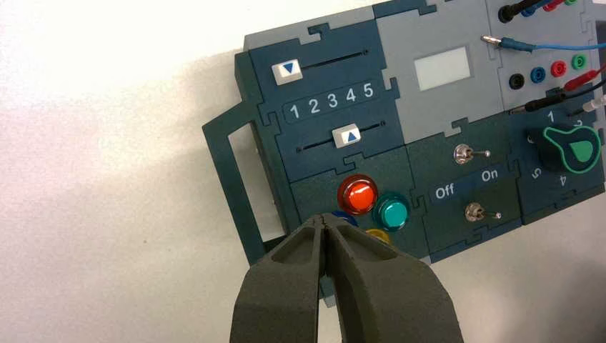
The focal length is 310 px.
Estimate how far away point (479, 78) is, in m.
0.257
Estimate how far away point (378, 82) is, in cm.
23.8
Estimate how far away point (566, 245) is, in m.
0.413
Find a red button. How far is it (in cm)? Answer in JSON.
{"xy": [358, 195], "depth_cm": 23.6}
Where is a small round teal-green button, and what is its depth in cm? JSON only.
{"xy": [392, 211], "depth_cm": 24.3}
